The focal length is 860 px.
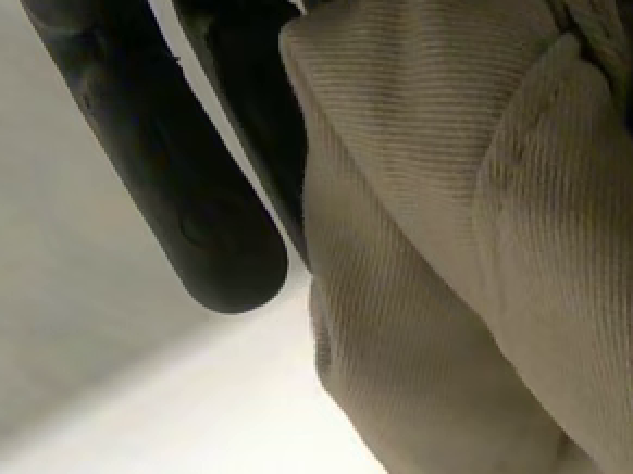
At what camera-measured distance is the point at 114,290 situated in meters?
0.683

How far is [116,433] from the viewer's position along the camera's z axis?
22.96 inches

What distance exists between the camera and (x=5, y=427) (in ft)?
2.240

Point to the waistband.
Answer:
[518, 266]

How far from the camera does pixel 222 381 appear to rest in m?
0.577

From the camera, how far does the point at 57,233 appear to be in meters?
0.669

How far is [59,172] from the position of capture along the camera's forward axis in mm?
663

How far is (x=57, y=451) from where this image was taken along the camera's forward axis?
60.9 centimetres
